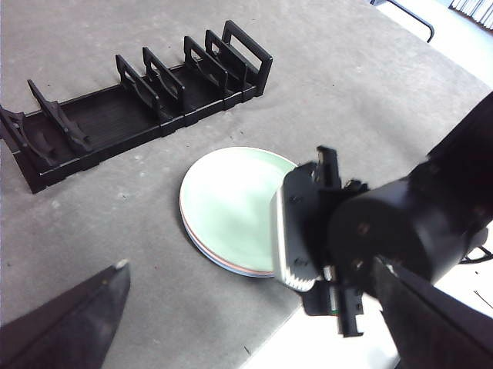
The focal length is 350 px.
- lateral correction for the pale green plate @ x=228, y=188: left
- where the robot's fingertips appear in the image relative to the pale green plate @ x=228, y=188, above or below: below
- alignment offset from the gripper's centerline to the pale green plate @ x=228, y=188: 3.5 centimetres to the left, then 10.9 centimetres down
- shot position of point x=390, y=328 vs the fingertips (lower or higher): lower
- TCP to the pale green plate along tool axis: 36.0 centimetres
